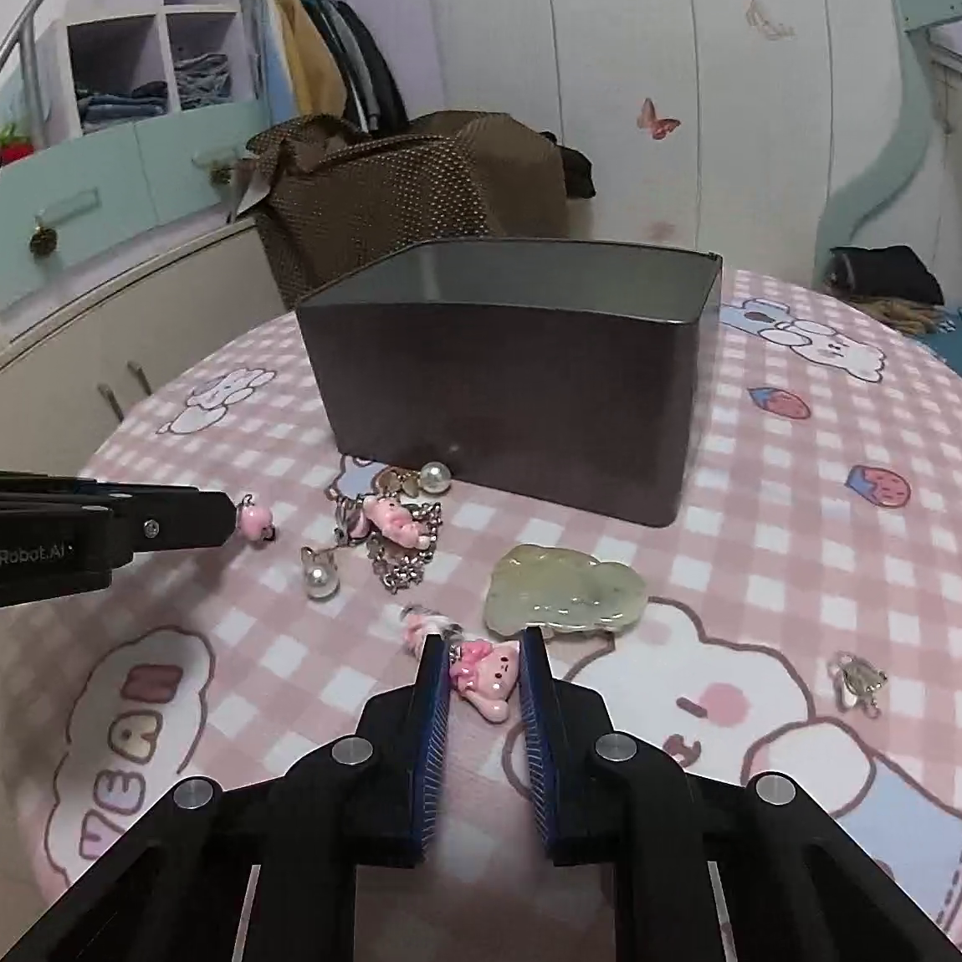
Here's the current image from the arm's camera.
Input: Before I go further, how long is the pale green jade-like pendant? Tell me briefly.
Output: 4.3 cm.
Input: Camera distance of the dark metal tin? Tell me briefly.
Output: It's 15.0 cm away.
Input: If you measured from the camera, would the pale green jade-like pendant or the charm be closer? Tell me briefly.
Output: Going with the pale green jade-like pendant.
